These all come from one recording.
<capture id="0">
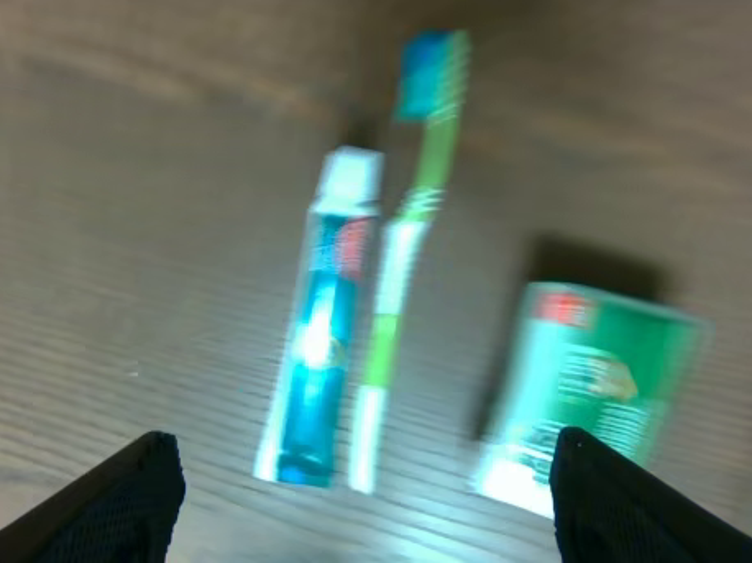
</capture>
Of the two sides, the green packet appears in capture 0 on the right.
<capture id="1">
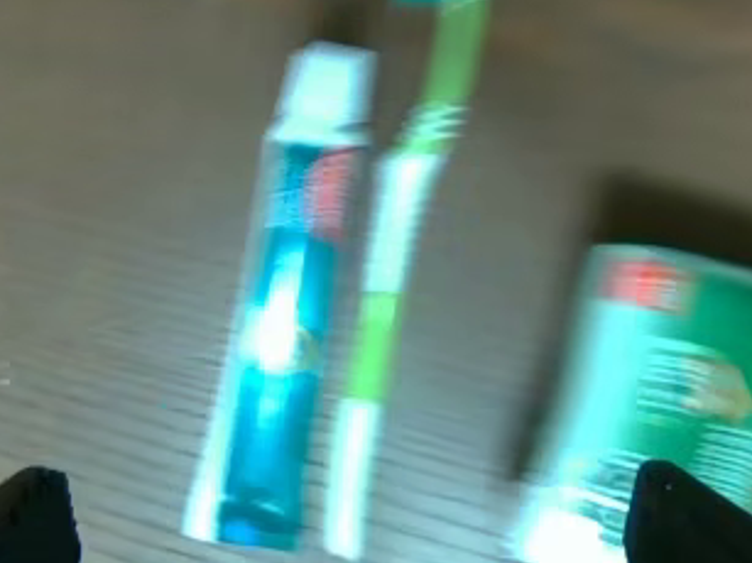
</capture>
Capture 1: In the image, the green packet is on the right.
